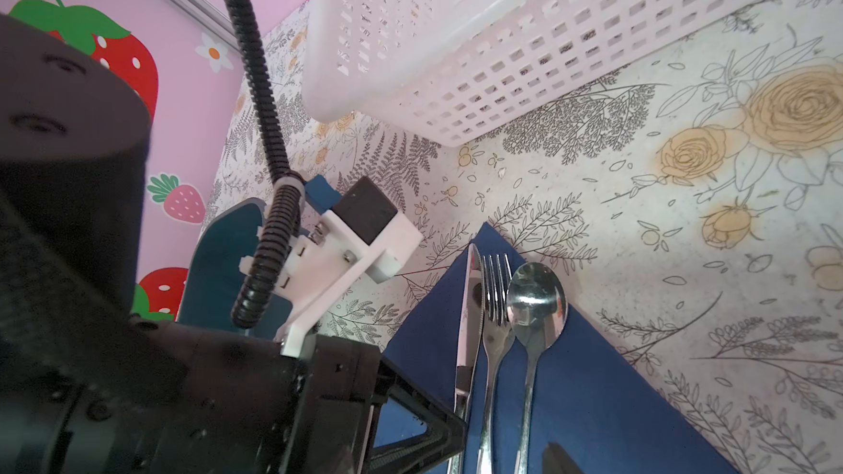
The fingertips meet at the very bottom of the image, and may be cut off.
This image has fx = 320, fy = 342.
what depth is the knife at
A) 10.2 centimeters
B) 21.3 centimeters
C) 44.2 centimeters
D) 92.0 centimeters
B
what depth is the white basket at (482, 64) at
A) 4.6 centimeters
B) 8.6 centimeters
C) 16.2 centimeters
C
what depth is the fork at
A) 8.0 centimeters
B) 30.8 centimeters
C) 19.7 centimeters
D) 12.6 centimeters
C
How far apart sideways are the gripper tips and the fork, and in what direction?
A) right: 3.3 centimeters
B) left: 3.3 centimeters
A
